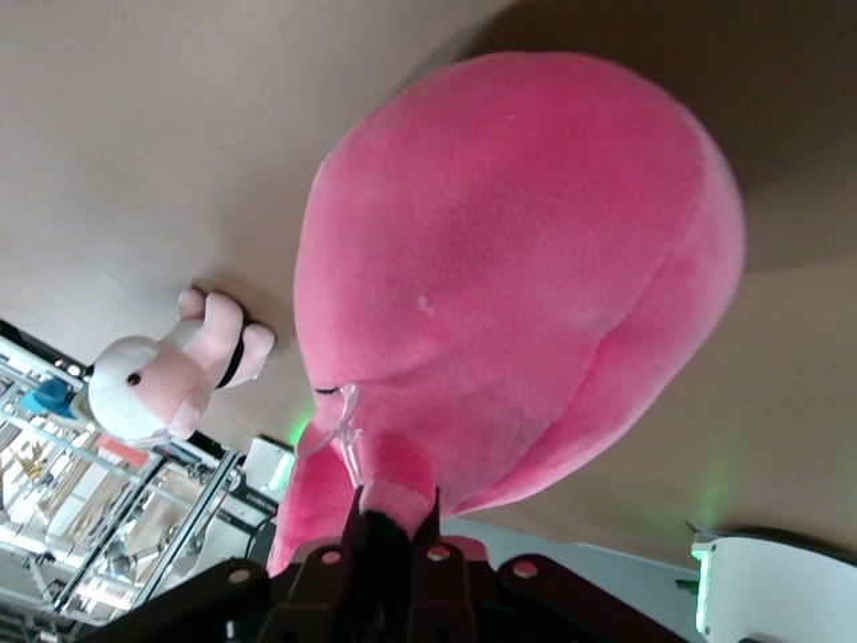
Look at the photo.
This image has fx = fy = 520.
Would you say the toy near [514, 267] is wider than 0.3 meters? Nope
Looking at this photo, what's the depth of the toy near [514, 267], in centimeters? 13.6
